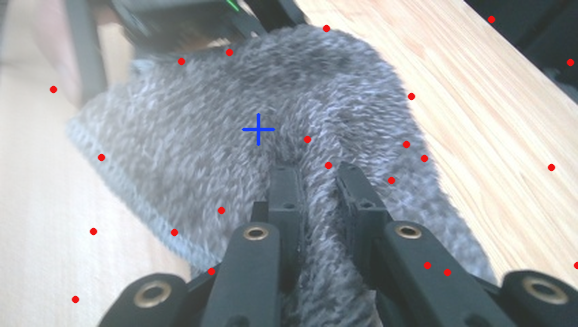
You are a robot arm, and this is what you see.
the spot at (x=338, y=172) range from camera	0.095 meters
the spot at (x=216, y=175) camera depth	0.096 meters
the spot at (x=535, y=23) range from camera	1.067 meters
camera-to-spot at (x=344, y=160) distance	0.103 meters
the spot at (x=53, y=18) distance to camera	0.112 meters
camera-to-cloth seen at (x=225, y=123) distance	0.108 meters
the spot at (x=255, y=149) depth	0.103 meters
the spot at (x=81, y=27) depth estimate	0.104 meters
